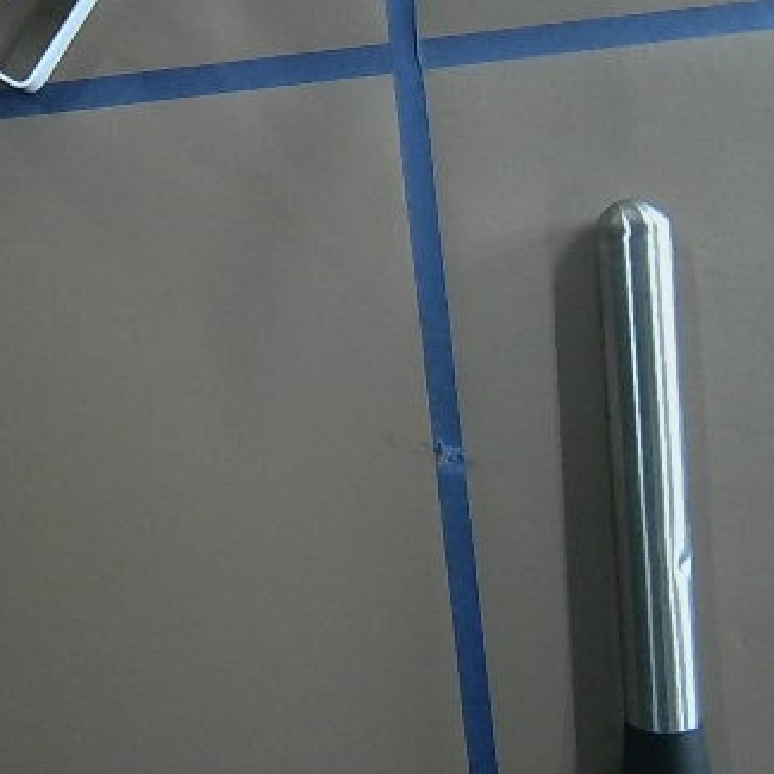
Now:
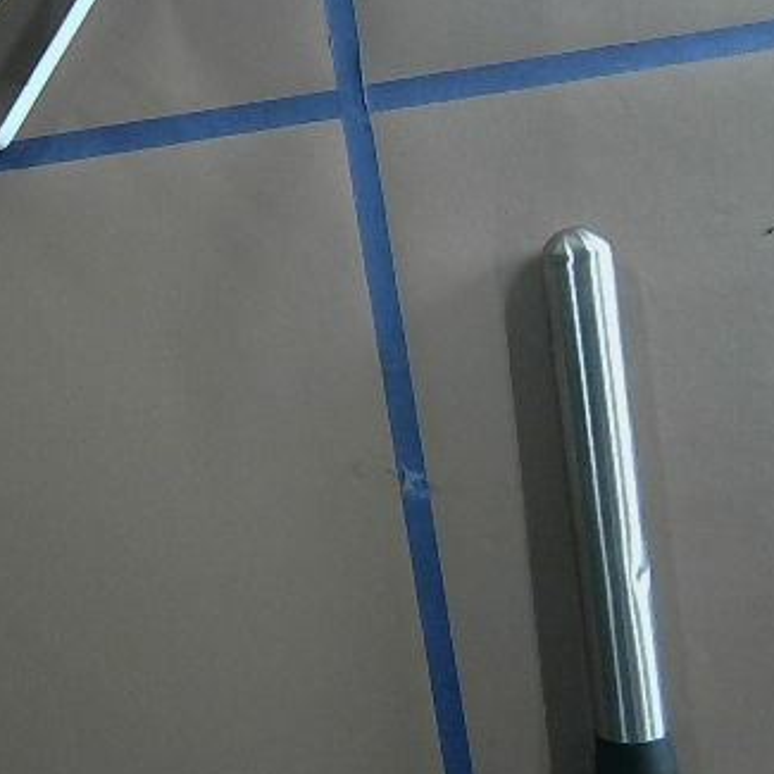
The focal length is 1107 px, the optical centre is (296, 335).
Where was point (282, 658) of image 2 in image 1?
[306, 632]
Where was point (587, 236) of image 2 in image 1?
[645, 209]
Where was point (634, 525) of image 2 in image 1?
[678, 509]
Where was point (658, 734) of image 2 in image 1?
[690, 725]
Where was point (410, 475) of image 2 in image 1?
[446, 449]
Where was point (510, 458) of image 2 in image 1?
[551, 436]
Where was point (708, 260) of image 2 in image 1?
[767, 239]
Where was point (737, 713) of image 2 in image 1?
[769, 705]
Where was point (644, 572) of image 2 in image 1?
[685, 559]
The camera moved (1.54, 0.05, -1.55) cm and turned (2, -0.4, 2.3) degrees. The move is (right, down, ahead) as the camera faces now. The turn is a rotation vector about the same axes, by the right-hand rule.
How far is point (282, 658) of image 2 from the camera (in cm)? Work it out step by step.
In image 1: (306, 632)
Lens distortion: small
Corrected for the turn = (306, 632) rotated by (-2, 0.4, -2.3) degrees = (327, 673)
Disparity in x = 327 - 282 = 45 px
Pixels from centre = 327 - 296 = 31 px
Depth = (focal length * move right - pixels from centre * move ahead) / disparity = (1107 * 1.54 - 31 * (-1.55)) / 45 = (1704.78 - (-48.05)) / 45 = 1752.83 / 45 = 39.0 cm
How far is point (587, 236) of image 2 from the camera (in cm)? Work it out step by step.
In image 1: (645, 209)
Lens distortion: small
Corrected for the turn = (645, 209) rotated by (-2, 0.4, -2.3) degrees = (648, 234)
Disparity in x = 648 - 587 = 61 px
Pixels from centre = 648 - 296 = 352 px
Depth = (focal length * move right - pixels from centre * move ahead) / disparity = (1107 * 1.54 - 352 * (-1.55)) / 61 = (1704.78 - (-545.6)) / 61 = 2250.38 / 61 = 36.9 cm
